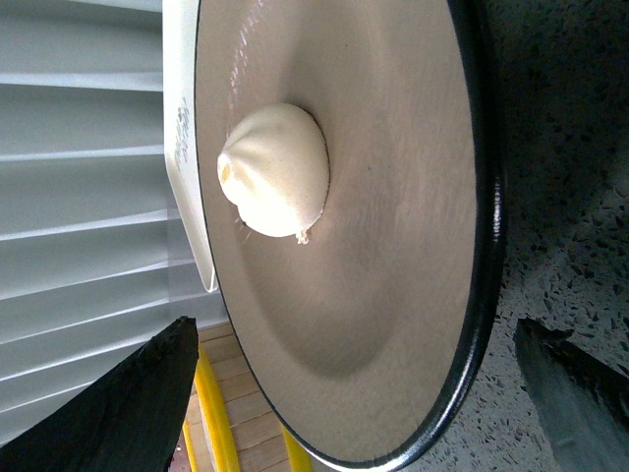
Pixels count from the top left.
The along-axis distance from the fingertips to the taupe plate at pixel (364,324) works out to 4 centimetres.
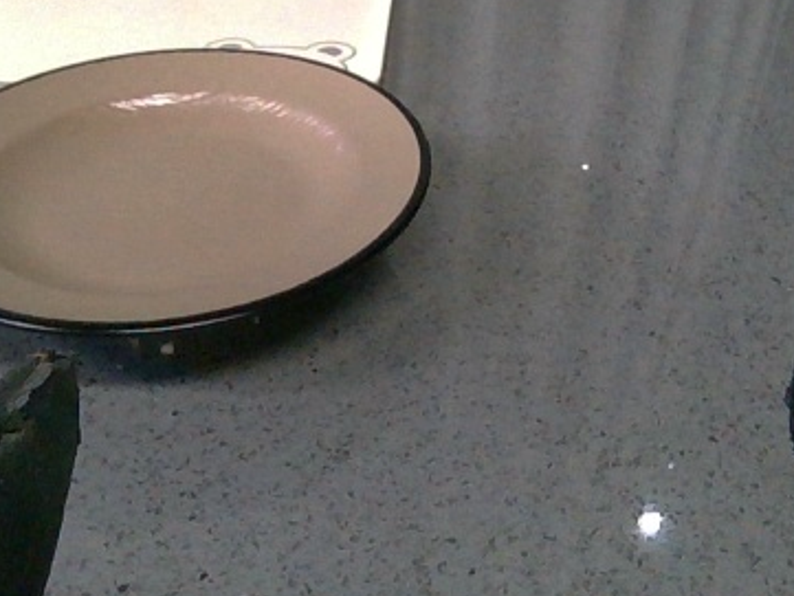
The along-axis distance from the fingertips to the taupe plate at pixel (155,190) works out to 27 centimetres.
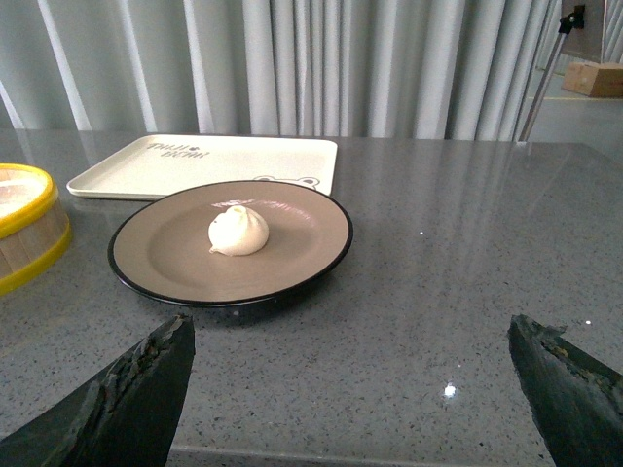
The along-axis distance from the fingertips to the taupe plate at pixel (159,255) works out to 23 centimetres.
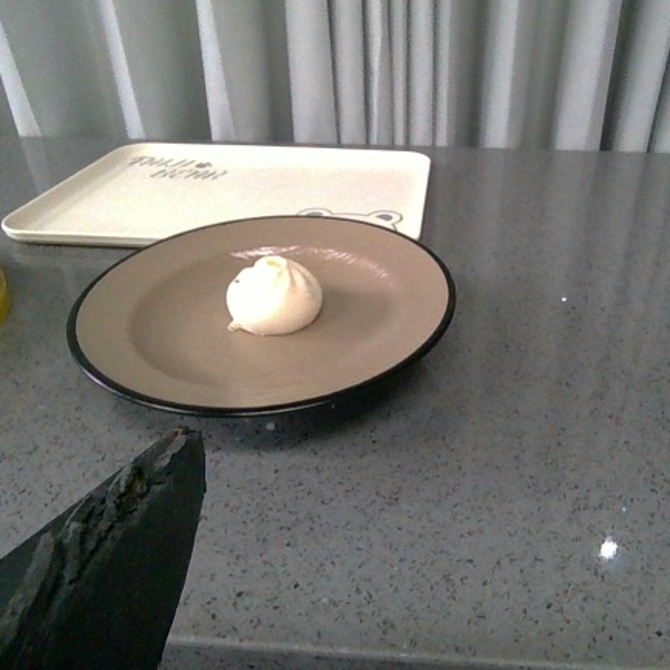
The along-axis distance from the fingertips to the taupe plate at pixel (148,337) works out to 23 centimetres.
